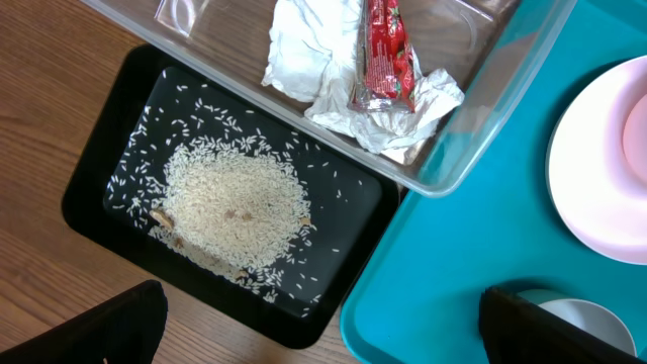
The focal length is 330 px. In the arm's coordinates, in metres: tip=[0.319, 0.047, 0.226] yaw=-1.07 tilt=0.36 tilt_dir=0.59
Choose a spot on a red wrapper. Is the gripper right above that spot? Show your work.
Red wrapper: at (385, 82)
Where the gripper would land: (331, 195)
Gap right in the picture ≈ 0.041 m
Gap up in the picture ≈ 0.097 m
Picture right, in the arm's axes = (cos(yaw), sin(yaw)) = (cos(-1.07), sin(-1.07)) = (0.480, -0.877)
Picture up, in the arm's axes = (-sin(yaw), cos(yaw)) = (0.877, 0.480)
Move = gap right * picture right + gap up * picture up = 0.041 * (0.480, -0.877) + 0.097 * (0.877, 0.480) = (0.105, 0.011) m
Target = tip + move = (0.319, 0.047) + (0.105, 0.011) = (0.424, 0.058) m
Length of the move = sqrt(0.105^2 + 0.011^2) = 0.106 m
Lined up (within 0.02 m)? 0.106 >= 0.02, so no
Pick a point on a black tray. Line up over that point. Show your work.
Black tray: at (295, 332)
Where the gripper would land: (331, 195)
Gap right in the picture ≈ -0.034 m
Gap up in the picture ≈ -0.137 m
Picture right, in the arm's axes = (cos(yaw), sin(yaw)) = (cos(-1.07), sin(-1.07)) = (0.480, -0.877)
Picture up, in the arm's axes = (-sin(yaw), cos(yaw)) = (0.877, 0.480)
Move = gap right * picture right + gap up * picture up = -0.034 * (0.480, -0.877) + (-0.137) * (0.877, 0.480) = (-0.136, -0.036) m
Target = tip + move = (0.319, 0.047) + (-0.136, -0.036) = (0.183, 0.011) m
Length of the move = sqrt((-0.136)^2 + (-0.036)^2) = 0.141 m
Lined up already (within 0.02 m)? 0.141 >= 0.02, so no
